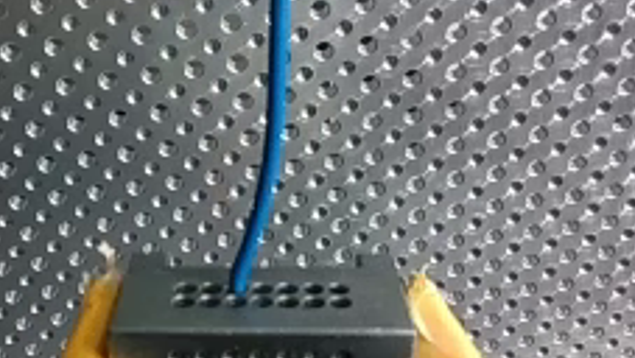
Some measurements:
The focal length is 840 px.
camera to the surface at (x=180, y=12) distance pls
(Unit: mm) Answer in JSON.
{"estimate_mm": 369}
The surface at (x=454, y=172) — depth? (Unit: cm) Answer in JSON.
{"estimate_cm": 43.1}
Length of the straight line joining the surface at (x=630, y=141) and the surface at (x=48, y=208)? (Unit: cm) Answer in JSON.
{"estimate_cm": 29.2}
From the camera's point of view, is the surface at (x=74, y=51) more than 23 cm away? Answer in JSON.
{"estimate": true}
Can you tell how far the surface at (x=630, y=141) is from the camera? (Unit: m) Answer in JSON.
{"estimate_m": 0.431}
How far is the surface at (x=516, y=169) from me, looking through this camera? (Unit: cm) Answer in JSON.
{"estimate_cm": 43.4}
